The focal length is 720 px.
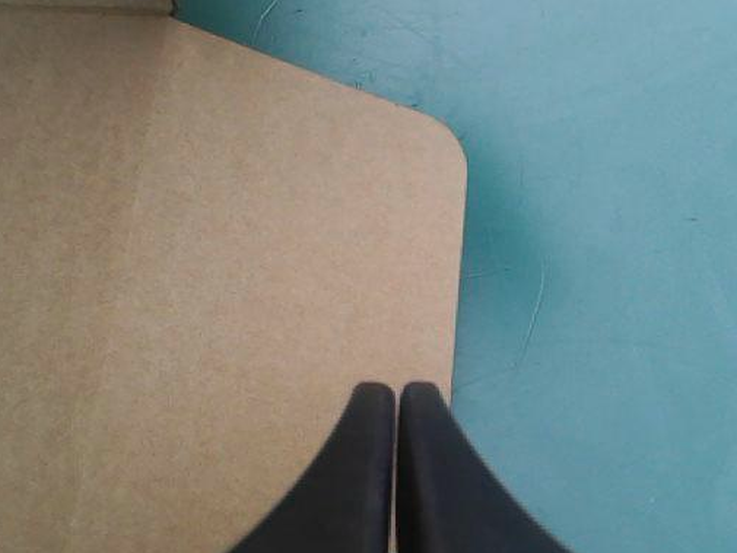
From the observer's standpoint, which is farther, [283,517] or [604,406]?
[604,406]

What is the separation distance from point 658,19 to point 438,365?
17.3cm

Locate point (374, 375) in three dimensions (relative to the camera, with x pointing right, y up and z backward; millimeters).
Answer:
(2, -31, -225)

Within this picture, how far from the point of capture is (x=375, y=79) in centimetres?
27.9

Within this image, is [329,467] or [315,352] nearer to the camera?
[329,467]

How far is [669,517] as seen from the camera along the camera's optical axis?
8.38 inches

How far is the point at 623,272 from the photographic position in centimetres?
24.3

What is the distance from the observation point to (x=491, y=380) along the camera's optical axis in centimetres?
23.0

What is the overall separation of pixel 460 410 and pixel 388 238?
0.201ft

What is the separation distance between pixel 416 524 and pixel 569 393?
0.156 meters

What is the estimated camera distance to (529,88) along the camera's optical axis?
0.275 meters

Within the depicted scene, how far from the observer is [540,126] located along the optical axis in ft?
0.878

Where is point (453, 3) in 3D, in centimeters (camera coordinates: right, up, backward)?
(3.5, 11.2, -29.2)

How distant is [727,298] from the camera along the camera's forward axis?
0.239 metres

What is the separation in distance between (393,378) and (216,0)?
0.175m

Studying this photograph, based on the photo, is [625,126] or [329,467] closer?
[329,467]

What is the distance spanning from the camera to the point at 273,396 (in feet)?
0.717

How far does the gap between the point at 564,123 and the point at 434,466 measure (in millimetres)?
205

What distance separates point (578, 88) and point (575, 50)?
1.9 centimetres

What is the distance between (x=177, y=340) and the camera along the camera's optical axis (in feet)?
0.724

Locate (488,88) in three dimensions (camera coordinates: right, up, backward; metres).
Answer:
(0.046, 0.073, -0.275)
